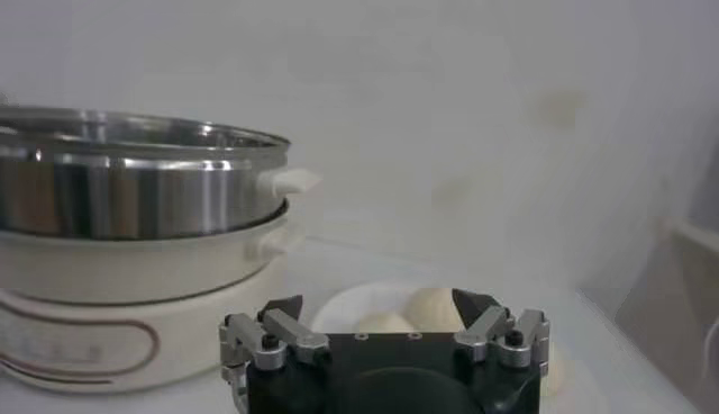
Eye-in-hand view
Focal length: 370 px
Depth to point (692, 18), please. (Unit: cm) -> 58.7 centimetres
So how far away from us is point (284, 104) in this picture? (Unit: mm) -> 714 millimetres
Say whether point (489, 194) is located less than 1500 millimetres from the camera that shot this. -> Yes
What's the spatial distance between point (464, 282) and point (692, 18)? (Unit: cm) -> 56.1 centimetres
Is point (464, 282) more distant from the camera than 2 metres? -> No
